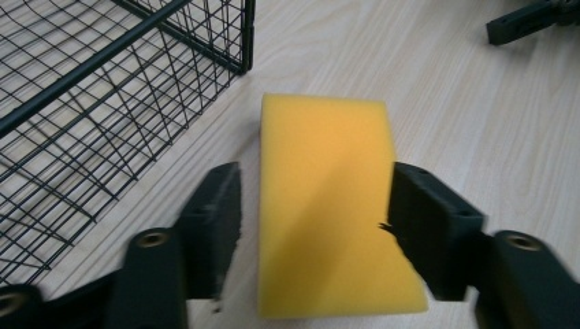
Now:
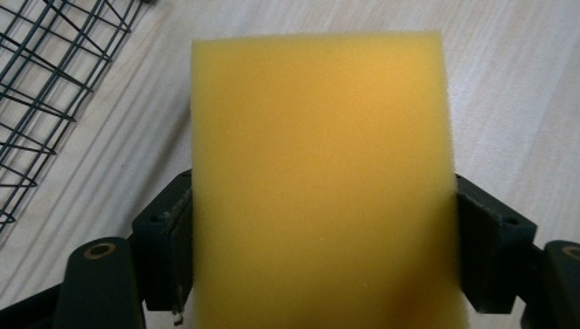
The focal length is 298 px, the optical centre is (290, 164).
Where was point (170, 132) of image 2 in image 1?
[242, 144]
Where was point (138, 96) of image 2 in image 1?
[225, 122]
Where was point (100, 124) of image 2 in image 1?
[199, 133]
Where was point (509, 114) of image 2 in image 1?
[450, 161]
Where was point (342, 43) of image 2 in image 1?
[354, 101]
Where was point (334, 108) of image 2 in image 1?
[349, 131]
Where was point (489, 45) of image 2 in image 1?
[435, 123]
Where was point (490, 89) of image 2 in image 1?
[437, 146]
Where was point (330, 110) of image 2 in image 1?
[347, 131]
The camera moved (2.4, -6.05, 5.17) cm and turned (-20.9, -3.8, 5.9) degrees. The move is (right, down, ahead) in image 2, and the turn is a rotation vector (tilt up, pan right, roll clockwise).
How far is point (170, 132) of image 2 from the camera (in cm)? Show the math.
Same point in image 1: (242, 144)
Lens distortion: small
Without the rotation = (242, 144) rotated by (20.9, 3.8, -5.9) degrees = (251, 32)
Shift in y = 32 - 132 = -100 px
Pixels from centre = 32 - 164 = -132 px
Depth = (focal length * move down - pixels from centre * move ahead) / shift = (298 * (-6.05) - (-132) * 5.17) / (-100) = (-1802.9 - (-682.44)) / (-100) = -1120.46 / (-100) = 11.2 cm
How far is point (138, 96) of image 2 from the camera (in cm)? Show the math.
Same point in image 1: (225, 122)
Lens distortion: small
Without the rotation = (225, 122) rotated by (20.9, 3.8, -5.9) degrees = (228, 8)
Shift in x = 228 - 138 = 90 px
Pixels from centre = 228 - 290 = -62 px
Depth = (focal length * move right - pixels from centre * move ahead) / shift = (298 * 2.4 - (-62) * 5.17) / 90 = (715.2 - (-320.54)) / 90 = 1035.74 / 90 = 11.5 cm
